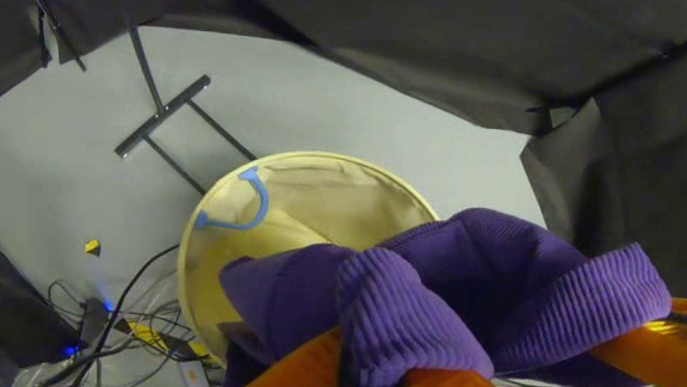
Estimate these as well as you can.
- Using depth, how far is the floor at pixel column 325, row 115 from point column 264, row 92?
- Point column 264, row 92 lies at a distance from the floor at pixel column 325, row 115 of about 0.151 m.
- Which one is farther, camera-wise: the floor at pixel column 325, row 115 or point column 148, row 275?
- Seen from the camera, of the floor at pixel column 325, row 115 and point column 148, row 275 the further one is the floor at pixel column 325, row 115.
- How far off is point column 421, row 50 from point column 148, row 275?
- Measured in 3D, the distance from point column 148, row 275 to point column 421, row 50 is 0.777 m.
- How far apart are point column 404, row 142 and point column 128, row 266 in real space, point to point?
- Point column 404, row 142 and point column 128, row 266 sit about 0.662 m from each other.
